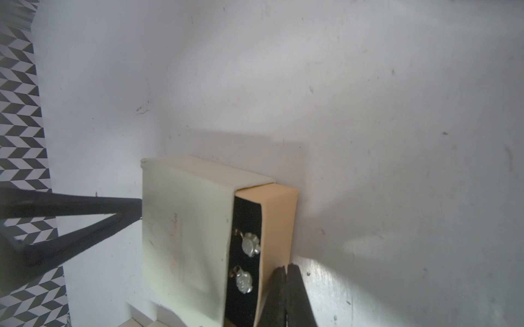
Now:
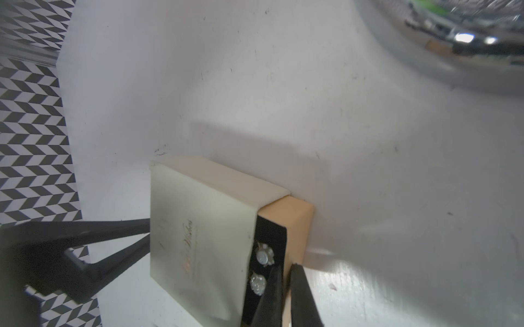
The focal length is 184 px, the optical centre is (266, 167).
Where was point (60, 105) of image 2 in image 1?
[33, 72]
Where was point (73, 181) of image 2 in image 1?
[44, 156]
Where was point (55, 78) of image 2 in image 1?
[29, 43]
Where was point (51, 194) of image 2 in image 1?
[17, 169]
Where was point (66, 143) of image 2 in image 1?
[39, 115]
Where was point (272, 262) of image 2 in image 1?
moved
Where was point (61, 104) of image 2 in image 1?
[35, 72]
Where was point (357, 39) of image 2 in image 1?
out of view
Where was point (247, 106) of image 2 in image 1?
[240, 51]
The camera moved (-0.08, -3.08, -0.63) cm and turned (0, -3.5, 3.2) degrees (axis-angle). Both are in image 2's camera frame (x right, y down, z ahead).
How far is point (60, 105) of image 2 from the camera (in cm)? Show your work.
Same point in image 1: (33, 72)
Lens distortion: small, but non-square pixels can throw off triangulation
Depth by eye ≈ 51.6 cm
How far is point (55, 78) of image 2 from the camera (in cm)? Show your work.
Same point in image 1: (29, 43)
Lens distortion: small, but non-square pixels can throw off triangulation
Depth by eye ≈ 51.1 cm
